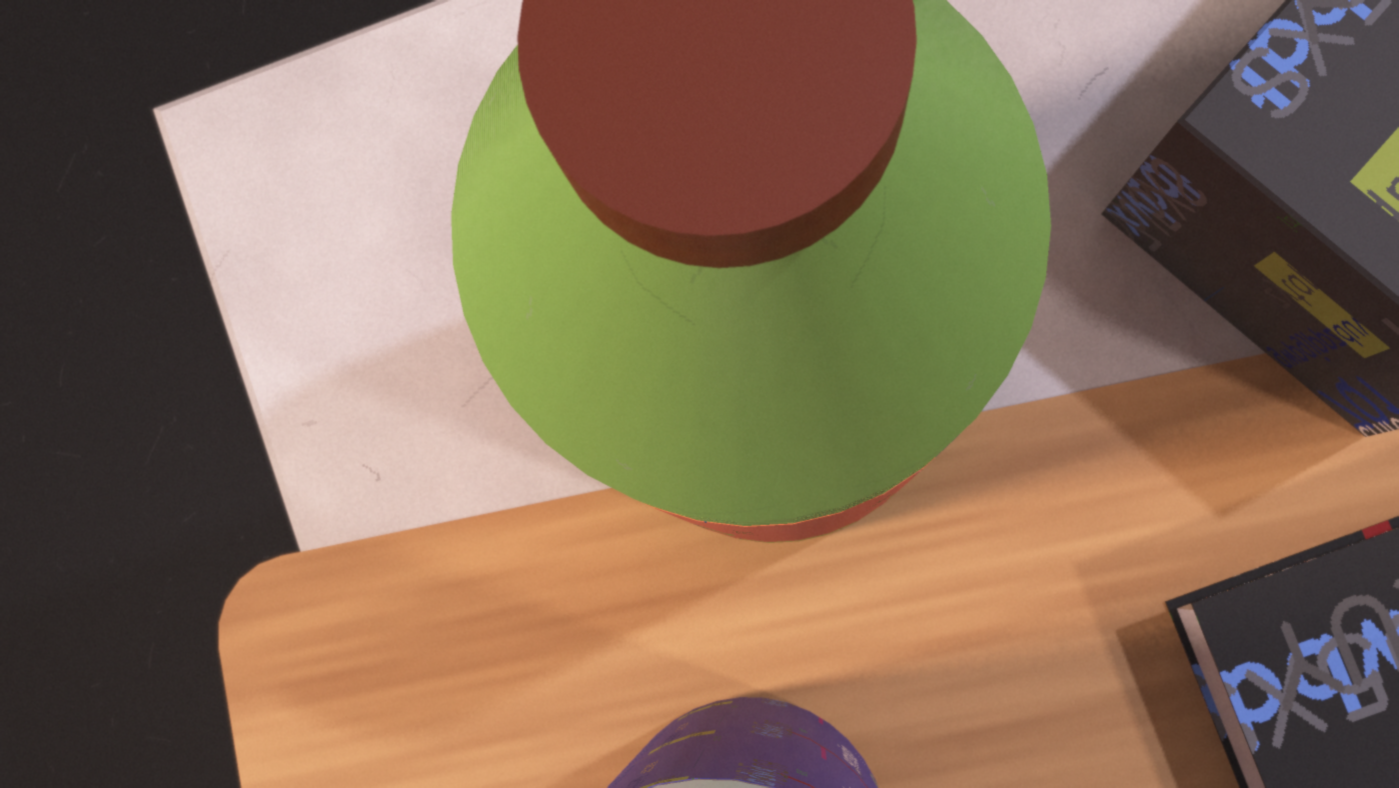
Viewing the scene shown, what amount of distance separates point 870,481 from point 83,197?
1.15 metres

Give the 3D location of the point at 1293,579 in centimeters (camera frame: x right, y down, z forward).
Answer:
(10.8, 3.4, 29.4)

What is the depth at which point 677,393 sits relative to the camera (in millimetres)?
160

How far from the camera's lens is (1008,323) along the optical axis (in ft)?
0.57

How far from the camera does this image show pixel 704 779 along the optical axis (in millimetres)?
192

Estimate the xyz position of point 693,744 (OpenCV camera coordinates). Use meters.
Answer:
(-0.001, 0.051, 0.235)

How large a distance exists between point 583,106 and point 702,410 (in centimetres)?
4.8

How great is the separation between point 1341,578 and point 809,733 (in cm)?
10.3

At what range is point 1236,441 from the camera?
31.9cm

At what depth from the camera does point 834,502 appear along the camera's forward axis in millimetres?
178

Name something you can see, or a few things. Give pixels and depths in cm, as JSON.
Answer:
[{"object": "bottle", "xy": [744, 184], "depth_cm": 12.0}]

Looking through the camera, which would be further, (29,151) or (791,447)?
(29,151)

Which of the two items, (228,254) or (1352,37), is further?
(228,254)

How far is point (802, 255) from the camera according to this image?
14.2cm

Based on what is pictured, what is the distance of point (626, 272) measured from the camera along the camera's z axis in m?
0.15

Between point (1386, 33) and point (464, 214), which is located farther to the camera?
point (1386, 33)

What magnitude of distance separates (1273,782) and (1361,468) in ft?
0.22

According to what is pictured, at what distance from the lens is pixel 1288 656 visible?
0.959ft
